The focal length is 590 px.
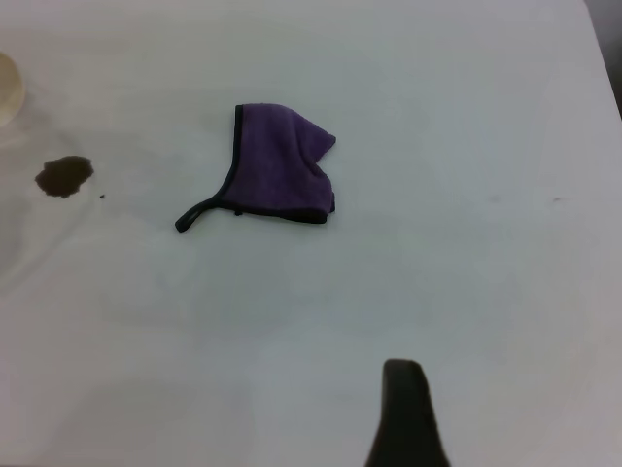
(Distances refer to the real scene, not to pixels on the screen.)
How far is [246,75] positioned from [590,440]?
1.582 feet

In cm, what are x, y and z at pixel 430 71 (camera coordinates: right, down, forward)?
(13.8, -18.5, 66.0)

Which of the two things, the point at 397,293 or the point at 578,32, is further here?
the point at 578,32

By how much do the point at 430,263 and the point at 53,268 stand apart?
336 mm

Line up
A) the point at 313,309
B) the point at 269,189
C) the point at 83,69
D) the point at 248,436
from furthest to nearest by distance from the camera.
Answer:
the point at 83,69 > the point at 269,189 > the point at 313,309 > the point at 248,436

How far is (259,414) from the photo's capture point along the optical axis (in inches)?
18.24

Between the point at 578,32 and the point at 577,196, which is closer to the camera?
the point at 577,196

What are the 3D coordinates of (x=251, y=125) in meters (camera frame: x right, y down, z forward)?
(-0.056, -0.116, 0.606)

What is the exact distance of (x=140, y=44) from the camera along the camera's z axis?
681 mm

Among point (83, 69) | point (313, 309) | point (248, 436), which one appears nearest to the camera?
point (248, 436)

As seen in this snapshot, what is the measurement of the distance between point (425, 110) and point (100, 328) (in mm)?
389

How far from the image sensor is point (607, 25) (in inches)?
33.01

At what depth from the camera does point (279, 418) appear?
1.515 feet

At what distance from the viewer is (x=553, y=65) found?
664 millimetres

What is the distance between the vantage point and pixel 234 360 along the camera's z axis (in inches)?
19.13

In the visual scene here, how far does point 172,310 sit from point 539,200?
14.06 inches

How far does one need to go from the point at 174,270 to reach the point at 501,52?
0.44 meters

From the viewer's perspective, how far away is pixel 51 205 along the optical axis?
56.6 cm

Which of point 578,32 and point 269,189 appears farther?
point 578,32

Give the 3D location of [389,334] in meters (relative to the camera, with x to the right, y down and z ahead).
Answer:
(0.070, 0.081, 0.498)

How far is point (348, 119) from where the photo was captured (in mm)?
623

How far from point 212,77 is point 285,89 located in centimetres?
8.2

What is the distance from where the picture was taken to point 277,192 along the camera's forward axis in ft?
1.86
